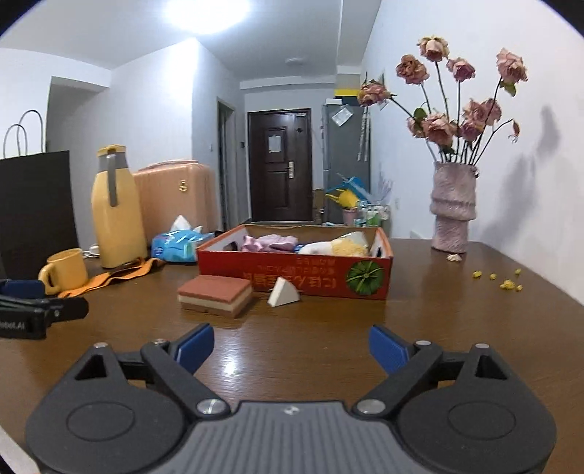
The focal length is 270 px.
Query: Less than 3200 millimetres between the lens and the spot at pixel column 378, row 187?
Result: Yes.
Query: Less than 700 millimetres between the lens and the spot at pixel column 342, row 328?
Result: Yes.
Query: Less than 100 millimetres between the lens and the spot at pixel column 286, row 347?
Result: No.
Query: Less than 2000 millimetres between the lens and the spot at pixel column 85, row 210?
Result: No.
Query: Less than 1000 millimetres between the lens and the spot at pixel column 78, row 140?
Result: No.
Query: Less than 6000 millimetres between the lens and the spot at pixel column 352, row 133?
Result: Yes.
